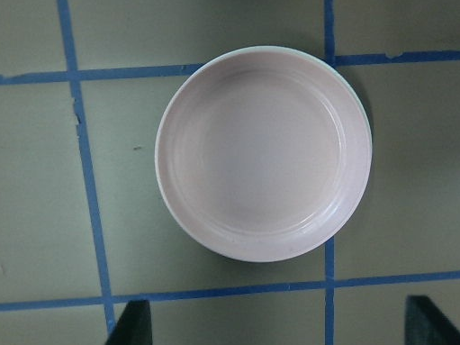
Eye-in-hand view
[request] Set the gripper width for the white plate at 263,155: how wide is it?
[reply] Just about 19.9 centimeters.
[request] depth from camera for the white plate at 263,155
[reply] Depth: 40.1 centimeters.
